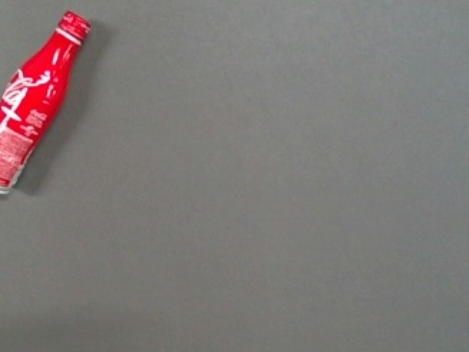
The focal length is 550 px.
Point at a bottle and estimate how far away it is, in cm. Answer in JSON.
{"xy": [26, 109], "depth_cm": 53.4}
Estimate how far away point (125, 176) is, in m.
0.59
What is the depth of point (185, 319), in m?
0.62
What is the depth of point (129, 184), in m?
0.59
